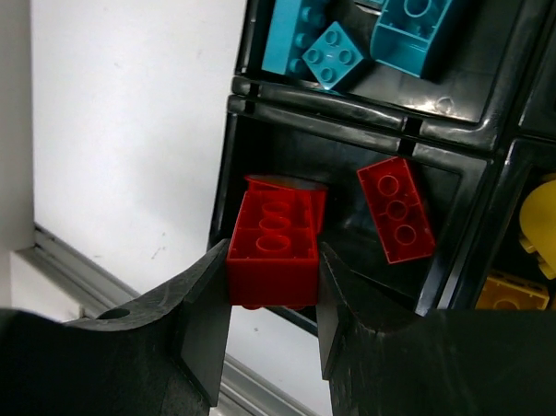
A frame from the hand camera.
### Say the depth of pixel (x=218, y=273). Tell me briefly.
It's 11.2 cm away.

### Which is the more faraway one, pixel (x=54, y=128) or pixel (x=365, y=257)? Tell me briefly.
Pixel (x=54, y=128) is further.

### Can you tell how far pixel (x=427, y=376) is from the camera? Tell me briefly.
Close to 3.7 cm.

